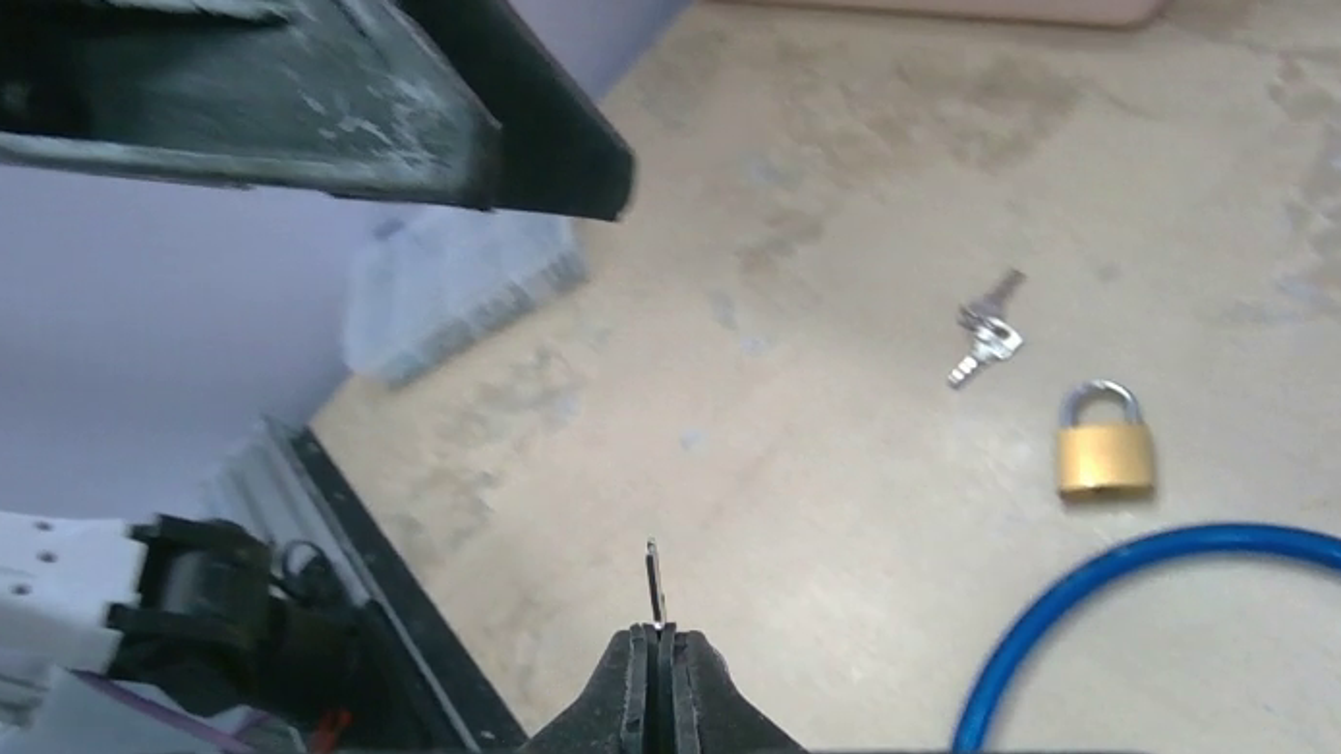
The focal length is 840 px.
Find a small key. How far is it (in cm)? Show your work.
Position in the image: (998, 339)
Edge pixels: (951, 387), (1005, 324)
Span in the image = √((1005 − 951)² + (387 − 324)²) = 83 px
True span ≈ 4.3 cm
Distance = focal length × true span ÷ span in the image = 840 × 4.3 ÷ 83 = 43.5 cm
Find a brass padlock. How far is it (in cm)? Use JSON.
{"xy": [1106, 453], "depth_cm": 35.6}
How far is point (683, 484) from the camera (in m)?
0.478
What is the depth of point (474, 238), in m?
0.642
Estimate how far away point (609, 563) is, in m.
0.476
